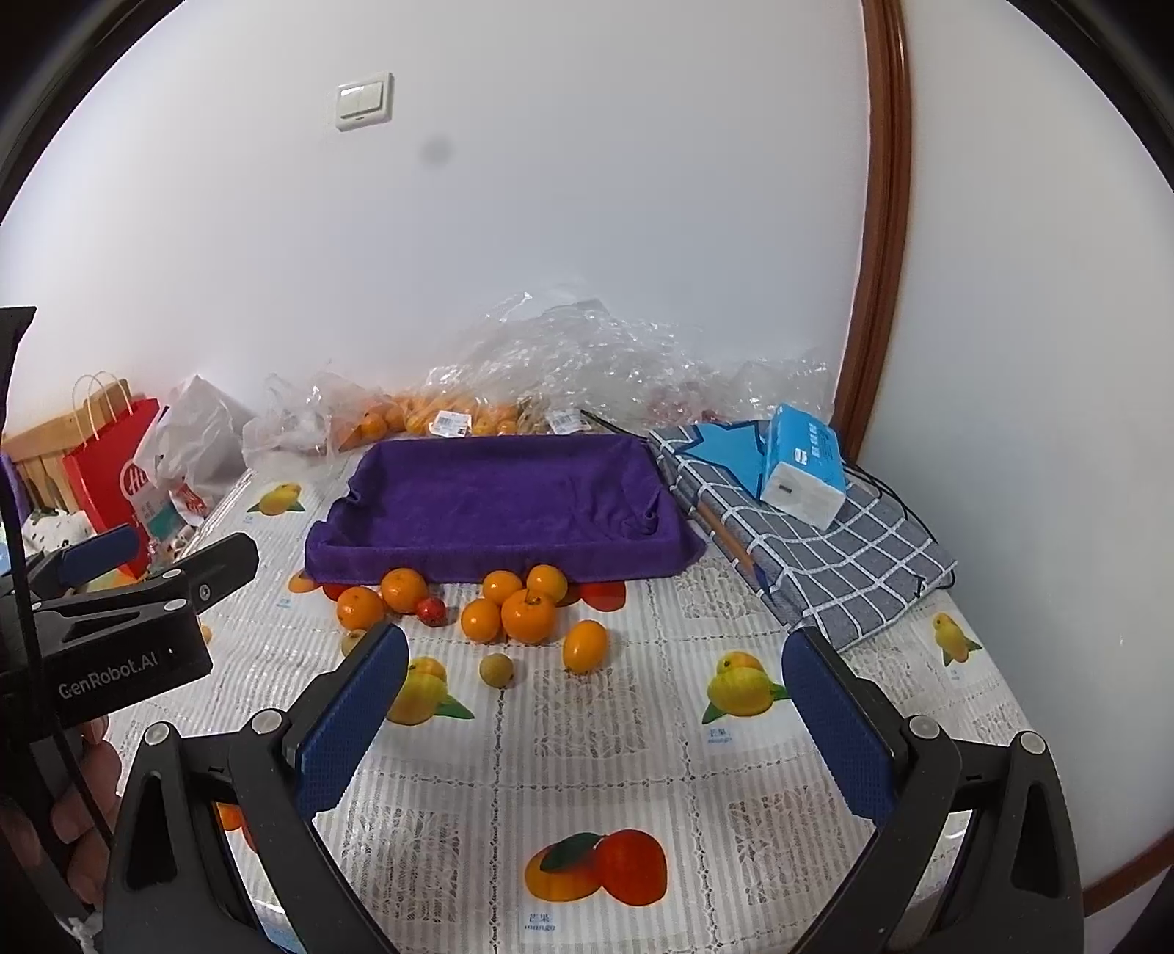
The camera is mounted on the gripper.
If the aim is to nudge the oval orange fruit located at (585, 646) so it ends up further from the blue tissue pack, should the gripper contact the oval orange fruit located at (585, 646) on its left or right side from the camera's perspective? right
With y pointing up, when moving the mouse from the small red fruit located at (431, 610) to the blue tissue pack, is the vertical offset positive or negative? positive
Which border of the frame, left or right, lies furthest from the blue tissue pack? left
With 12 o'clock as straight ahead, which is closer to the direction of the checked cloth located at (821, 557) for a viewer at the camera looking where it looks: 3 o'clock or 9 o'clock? 3 o'clock
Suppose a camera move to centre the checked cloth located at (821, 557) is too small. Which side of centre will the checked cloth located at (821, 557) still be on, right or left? right
